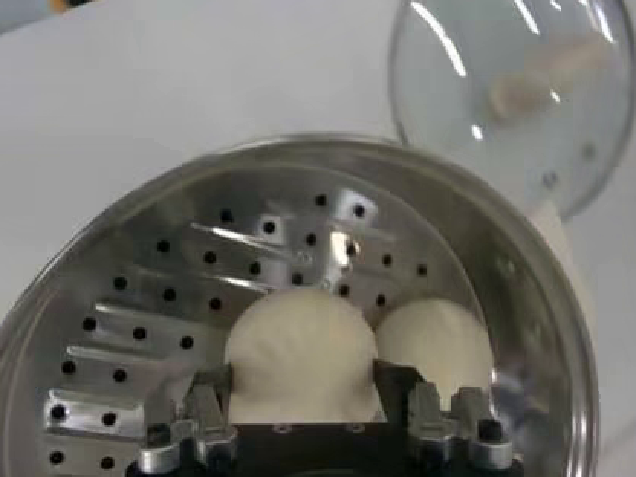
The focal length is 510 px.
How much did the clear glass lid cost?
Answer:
Can't tell from the photo.
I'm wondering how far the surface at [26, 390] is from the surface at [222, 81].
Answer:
The surface at [26, 390] lies at a distance from the surface at [222, 81] of about 0.27 m.
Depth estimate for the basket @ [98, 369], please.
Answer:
The basket @ [98, 369] lies at roughly 0.24 m from the camera.
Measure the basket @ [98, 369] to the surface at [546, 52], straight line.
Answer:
The segment joining the basket @ [98, 369] and the surface at [546, 52] has a length of 0.49 m.
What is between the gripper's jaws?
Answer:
A pale, round bun-like object.
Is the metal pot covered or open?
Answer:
The pot is open, with nothing covering its top.
